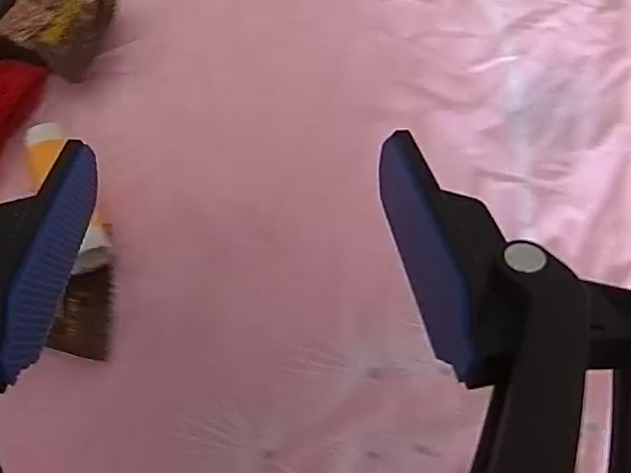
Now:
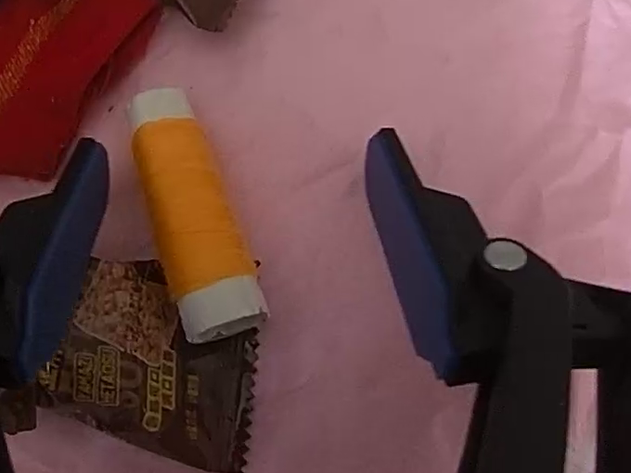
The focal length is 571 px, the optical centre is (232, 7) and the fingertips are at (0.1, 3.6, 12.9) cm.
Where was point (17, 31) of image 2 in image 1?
out of view
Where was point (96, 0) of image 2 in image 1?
[4, 73]
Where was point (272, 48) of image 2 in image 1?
[122, 94]
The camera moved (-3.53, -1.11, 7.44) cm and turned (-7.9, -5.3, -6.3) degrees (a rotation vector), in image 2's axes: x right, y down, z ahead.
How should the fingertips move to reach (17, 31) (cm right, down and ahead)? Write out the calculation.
In image 1: out of view, so can't triangulate
Estimated depth ≈ 13.9 cm
Right of the camera ≈ -5.5 cm
Down from the camera ≈ 0.6 cm
Offset = (right, down, depth) − fingertips = (-5.5, 0.6, 13.9) − (0.1, 3.6, 12.9) = (-5.6, -3.0, 1.0) cm
Is that point where the fingertips would close? no
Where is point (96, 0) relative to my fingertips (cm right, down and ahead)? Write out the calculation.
In image 1: (4, 73)
Lens distortion: too large to triangulate
Estimated depth ≈ 14.6 cm
Right of the camera = (x − centre x) × depth / focal length = (96 − 232) × 14.6 / 571 = -3.5 cm
Down from the camera = (y − centre y) × depth / focal length = (0 − 7) × 14.6 / 571 = -0.2 cm
Offset = (right, down, depth) − fingertips = (-3.5, -0.2, 14.6) − (0.1, 3.6, 12.9) = (-3.6, -3.8, 1.7) cm
Is that point where the fingertips would close? no
